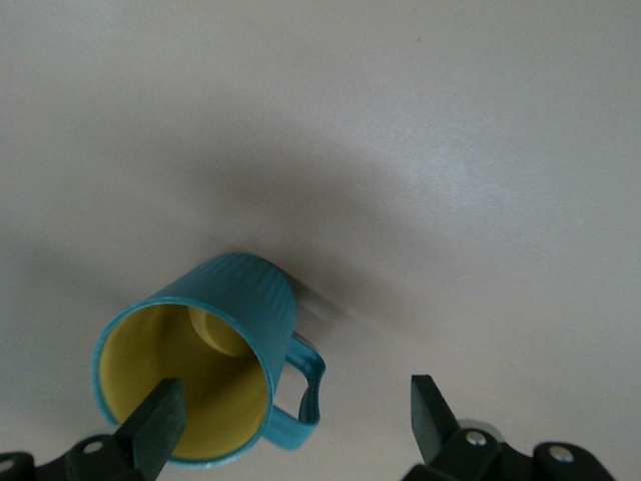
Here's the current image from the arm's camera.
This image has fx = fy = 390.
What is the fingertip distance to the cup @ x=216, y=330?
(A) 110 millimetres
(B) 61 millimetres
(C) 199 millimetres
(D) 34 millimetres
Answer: (A) 110 millimetres
